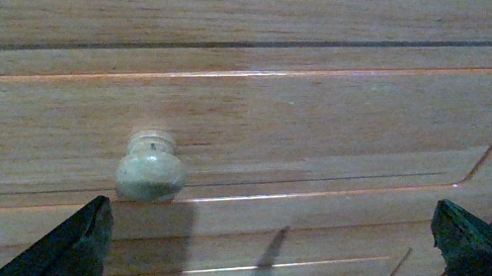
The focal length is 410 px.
> Is the top drawer at (337, 124) right or left of the gripper's fingertips from this viewpoint?
right
> right or left: which way should the knob be moved, in this photo, to come into line with the gripper?
right
> Image-space vertical direction needed to move the knob onto the top drawer at (337, 124): up or down?
up
